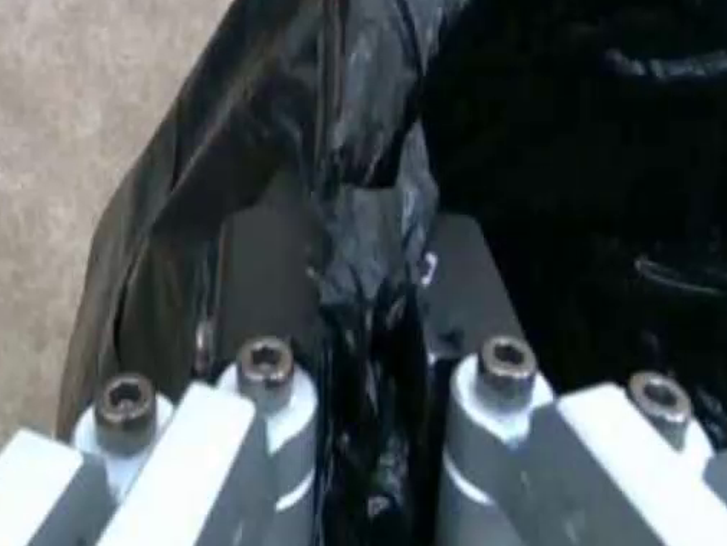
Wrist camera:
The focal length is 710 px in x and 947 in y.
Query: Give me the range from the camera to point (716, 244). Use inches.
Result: 9.6 in
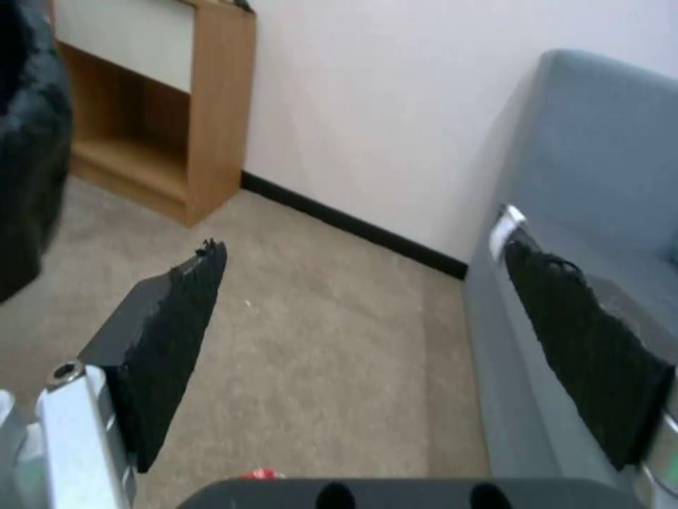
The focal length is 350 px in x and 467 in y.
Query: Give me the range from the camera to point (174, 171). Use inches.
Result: 40.6 in
